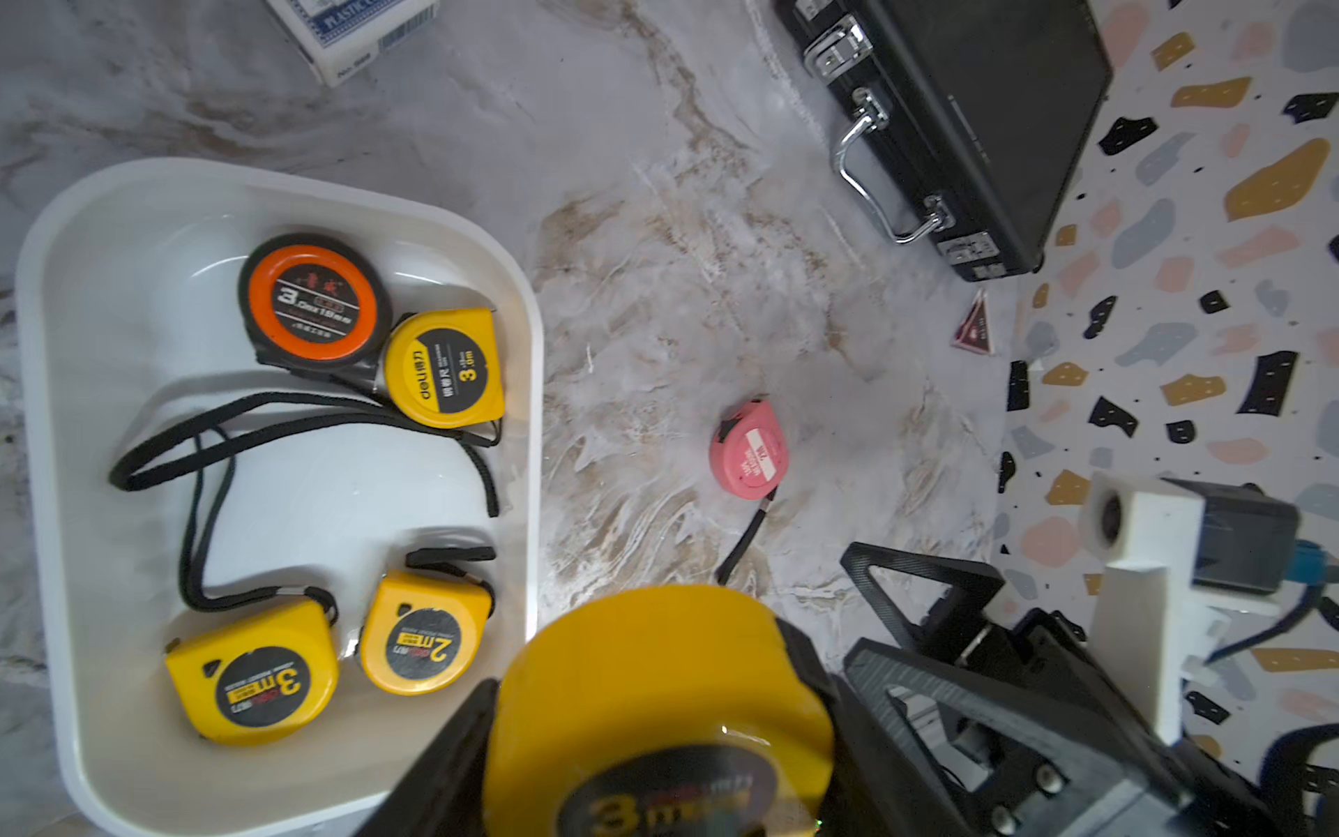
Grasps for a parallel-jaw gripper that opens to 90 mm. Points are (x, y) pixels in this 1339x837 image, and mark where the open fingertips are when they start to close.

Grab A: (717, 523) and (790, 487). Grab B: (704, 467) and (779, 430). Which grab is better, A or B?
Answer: B

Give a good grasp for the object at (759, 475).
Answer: [[729, 506], [759, 382]]

